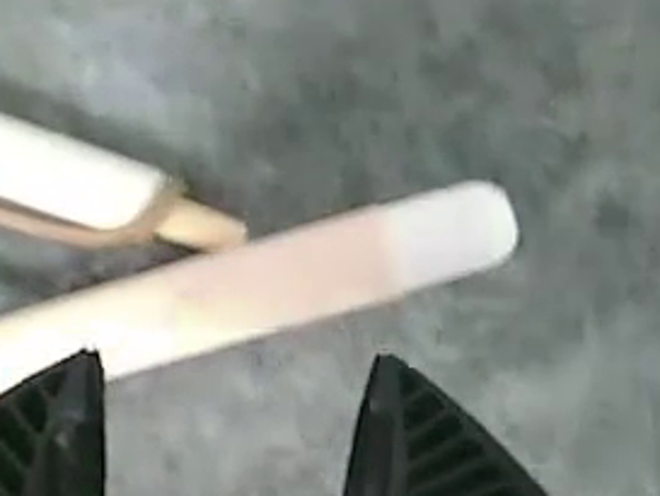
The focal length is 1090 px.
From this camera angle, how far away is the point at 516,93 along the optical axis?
0.15 m

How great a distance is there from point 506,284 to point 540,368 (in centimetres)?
1.4

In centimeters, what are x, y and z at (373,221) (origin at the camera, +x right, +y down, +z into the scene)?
(0.6, -0.4, 14.7)

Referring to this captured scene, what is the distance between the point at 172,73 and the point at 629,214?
0.07 metres

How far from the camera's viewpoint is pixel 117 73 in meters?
0.15

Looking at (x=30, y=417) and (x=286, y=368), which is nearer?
(x=30, y=417)

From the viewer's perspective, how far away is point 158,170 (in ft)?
0.49

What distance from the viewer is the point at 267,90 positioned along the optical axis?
0.15 m

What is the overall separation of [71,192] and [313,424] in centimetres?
5.0

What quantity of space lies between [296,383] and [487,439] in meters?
0.05

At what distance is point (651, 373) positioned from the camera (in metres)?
0.16

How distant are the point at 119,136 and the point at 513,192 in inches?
2.17

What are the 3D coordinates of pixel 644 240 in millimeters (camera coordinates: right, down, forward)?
(43, -1, 157)

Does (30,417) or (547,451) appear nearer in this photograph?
(30,417)

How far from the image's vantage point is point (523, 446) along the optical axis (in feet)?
0.54

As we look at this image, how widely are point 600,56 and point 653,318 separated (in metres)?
0.04

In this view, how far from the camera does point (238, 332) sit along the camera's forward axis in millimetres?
148

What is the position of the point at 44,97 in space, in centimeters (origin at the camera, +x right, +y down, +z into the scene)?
(-3.9, -2.1, 14.7)

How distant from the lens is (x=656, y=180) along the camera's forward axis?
0.15 meters

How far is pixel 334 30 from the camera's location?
14.7 cm
